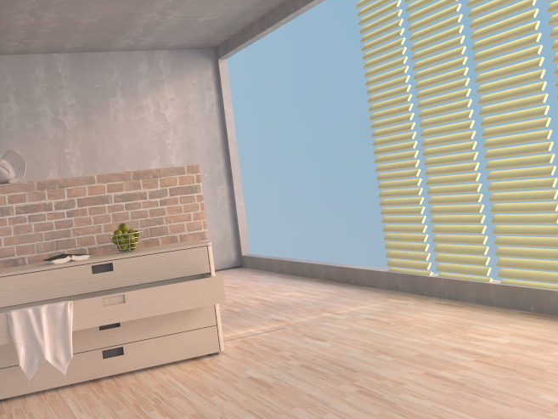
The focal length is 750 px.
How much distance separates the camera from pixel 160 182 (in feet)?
14.6

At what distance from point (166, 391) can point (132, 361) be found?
489 mm

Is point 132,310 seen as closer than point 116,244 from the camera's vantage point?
Yes

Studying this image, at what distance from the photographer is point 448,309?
4.55 metres

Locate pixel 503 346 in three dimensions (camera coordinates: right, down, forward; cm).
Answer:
(105, 64, 350)

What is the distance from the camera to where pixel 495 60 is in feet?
13.9

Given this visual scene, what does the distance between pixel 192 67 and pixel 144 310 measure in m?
5.05

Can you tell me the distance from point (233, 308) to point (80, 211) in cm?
172

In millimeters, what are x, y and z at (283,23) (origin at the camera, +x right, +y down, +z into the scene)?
(40, -1698, 6855)

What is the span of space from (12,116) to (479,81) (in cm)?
502

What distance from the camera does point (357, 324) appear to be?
14.7 feet

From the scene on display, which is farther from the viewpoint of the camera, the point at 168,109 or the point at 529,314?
the point at 168,109

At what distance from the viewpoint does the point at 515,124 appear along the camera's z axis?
4.16m

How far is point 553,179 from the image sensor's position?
3.94m

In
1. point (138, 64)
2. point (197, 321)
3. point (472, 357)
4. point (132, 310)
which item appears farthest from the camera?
point (138, 64)

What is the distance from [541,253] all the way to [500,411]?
5.52 ft

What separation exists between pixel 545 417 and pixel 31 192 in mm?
2917

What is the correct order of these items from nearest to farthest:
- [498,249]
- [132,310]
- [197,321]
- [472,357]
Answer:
[472,357], [132,310], [197,321], [498,249]

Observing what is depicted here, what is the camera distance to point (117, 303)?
370cm

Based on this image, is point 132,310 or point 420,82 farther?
point 420,82

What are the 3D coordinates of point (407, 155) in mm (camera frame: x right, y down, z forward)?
(891, -371, 5184)

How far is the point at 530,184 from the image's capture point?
4.09m

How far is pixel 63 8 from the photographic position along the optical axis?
6.06m
